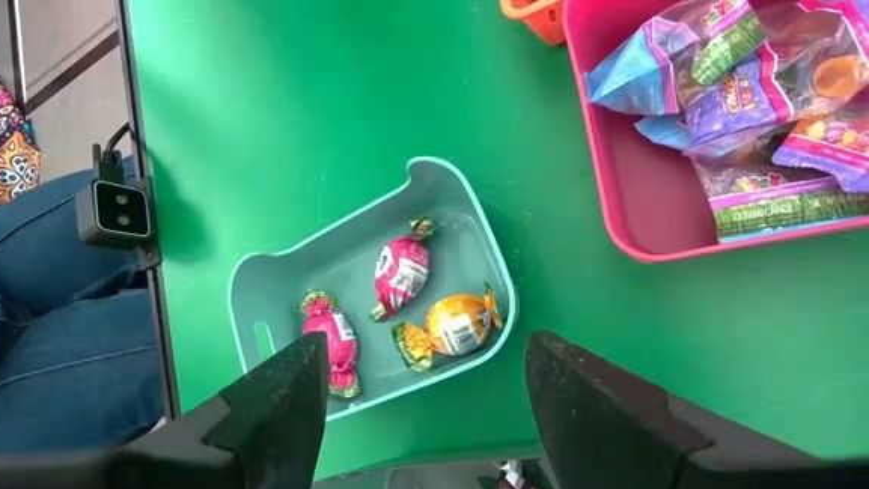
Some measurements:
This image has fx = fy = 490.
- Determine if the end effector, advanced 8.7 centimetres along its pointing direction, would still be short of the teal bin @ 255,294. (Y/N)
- Y
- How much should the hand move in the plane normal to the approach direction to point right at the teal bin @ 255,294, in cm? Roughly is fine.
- 9 centimetres to the left, then 6 centimetres down
